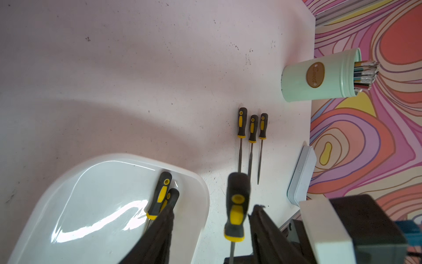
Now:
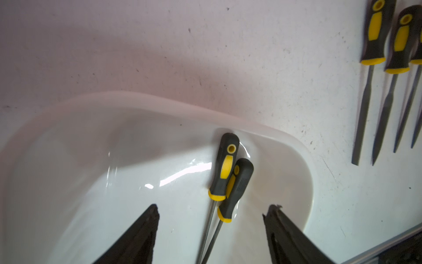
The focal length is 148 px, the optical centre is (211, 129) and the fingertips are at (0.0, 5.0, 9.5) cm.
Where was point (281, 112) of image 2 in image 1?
[198, 160]
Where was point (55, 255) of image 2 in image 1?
out of view
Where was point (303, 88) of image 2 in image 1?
[209, 146]
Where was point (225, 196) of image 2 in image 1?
[158, 214]
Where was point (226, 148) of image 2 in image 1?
[163, 181]
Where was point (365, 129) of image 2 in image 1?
[241, 170]
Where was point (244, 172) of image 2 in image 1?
[173, 197]
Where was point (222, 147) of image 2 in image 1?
[160, 181]
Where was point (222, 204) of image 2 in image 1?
[155, 222]
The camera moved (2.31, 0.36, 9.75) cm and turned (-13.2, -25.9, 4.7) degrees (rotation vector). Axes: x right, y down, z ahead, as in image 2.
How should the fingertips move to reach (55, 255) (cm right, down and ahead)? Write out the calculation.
In image 1: out of view, so can't triangulate
Depth by eye ≈ 12.8 cm
Right of the camera ≈ -13.6 cm
Down from the camera ≈ 10.3 cm
Offset = (right, down, depth) - fingertips = (-13.6, 10.3, 12.8) - (0.0, 5.0, 9.5) = (-13.6, 5.3, 3.3) cm
Between the fingers? no
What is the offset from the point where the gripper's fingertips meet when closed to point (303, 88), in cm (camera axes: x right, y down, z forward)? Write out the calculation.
In image 1: (209, 146)
Lens distortion: small
Without the rotation = (209, 146) rotated by (13.2, 25.9, -4.7) degrees = (281, 108)
Parallax in x = 281 - 303 = -22 px
Pixels from centre = 281 - 211 = 70 px
Depth = (focal length · move right - pixels from centre · move ahead) / parallax = (148 · 2.31 - 70 · 9.75) / (-22) = (341.88 - 682.5) / (-22) = -340.62 / (-22) = 15.5 cm
Right of the camera ≈ 9.6 cm
Down from the camera ≈ -4.1 cm
Offset = (right, down, depth) - fingertips = (9.6, -4.1, 15.5) - (0.0, 5.0, 9.5) = (9.6, -9.1, 6.0) cm
Between the fingers? no
